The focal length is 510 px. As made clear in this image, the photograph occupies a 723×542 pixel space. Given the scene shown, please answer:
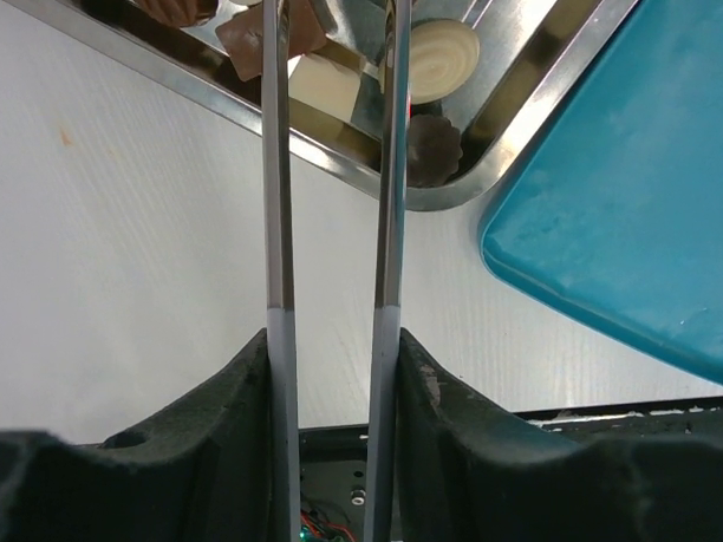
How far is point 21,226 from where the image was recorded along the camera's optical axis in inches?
9.90

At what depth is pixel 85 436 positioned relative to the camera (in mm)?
344

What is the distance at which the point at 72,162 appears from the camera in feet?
0.76

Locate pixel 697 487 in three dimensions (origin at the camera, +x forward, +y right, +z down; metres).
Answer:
(0.033, 0.021, 0.014)

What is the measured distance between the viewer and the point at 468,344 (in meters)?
0.28

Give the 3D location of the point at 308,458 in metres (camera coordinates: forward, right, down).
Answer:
(0.331, -0.035, 0.122)

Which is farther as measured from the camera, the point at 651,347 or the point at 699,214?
the point at 651,347

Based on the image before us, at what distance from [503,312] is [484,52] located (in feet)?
0.42

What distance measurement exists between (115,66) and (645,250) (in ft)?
0.80

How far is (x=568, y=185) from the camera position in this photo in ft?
0.72

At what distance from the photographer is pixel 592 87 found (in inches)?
7.81

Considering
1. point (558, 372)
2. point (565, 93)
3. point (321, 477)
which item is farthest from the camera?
point (321, 477)

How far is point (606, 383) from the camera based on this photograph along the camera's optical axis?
286mm

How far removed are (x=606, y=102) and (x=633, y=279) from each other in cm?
8.9

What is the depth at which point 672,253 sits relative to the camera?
23.6cm

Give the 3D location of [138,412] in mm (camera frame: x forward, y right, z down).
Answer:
(326, -145, 92)

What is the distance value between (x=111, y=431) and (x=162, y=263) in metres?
0.15

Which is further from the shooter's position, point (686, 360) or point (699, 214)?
point (686, 360)

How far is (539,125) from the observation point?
0.20 meters

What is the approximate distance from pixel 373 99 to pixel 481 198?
65 mm

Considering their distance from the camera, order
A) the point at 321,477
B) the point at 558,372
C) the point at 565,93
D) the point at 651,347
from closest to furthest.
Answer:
the point at 565,93 < the point at 651,347 < the point at 558,372 < the point at 321,477

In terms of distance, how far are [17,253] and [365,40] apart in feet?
0.69

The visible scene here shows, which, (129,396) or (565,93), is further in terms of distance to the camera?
(129,396)
